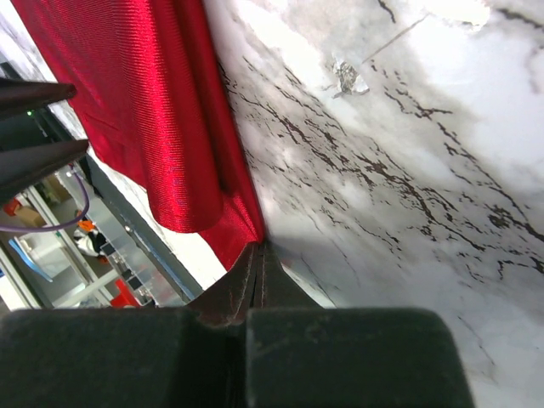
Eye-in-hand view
> From this vantage point, how far off is the surface at (x=209, y=252) in centimeters? Reply in plain English.
I'd estimate 22.9 centimetres.
> Which sits further from the lens, the surface at (x=149, y=286) or the surface at (x=356, y=115)? Reply in plain English.
The farther one is the surface at (x=149, y=286).
> Q: distance between the surface at (x=209, y=252) and the surface at (x=365, y=239) in centimeters? Reply in plain English.
~15.1 centimetres
> In terms of depth, which comes first from the camera: the surface at (x=48, y=222) or the surface at (x=365, y=239)? Reply in plain English.
It looks like the surface at (x=365, y=239) is nearer.
> the camera and the surface at (x=186, y=150) less than 4 centimetres apart? Yes or no?
no
> Estimate the camera's range to the surface at (x=81, y=301). Report lengths in centimeters. Reply in plain English.
Close to 188.8 centimetres.
